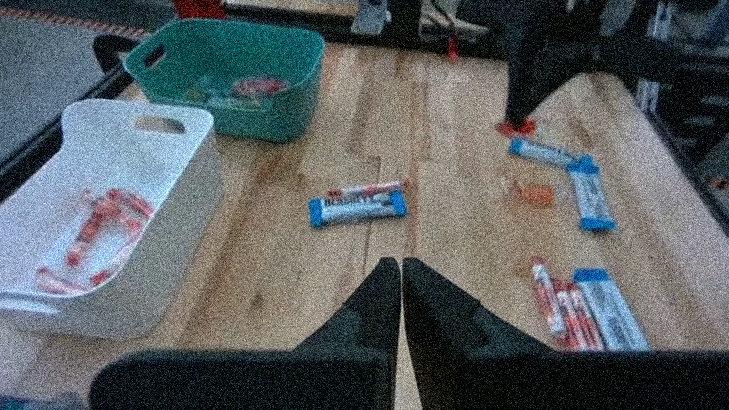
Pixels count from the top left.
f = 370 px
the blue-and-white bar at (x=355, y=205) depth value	36 cm
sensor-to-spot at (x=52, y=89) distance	198 cm
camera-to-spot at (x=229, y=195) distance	38 cm
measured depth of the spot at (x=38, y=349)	27 cm
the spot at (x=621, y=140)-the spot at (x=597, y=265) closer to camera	the spot at (x=597, y=265)
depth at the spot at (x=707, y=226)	38 cm
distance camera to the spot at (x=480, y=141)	46 cm
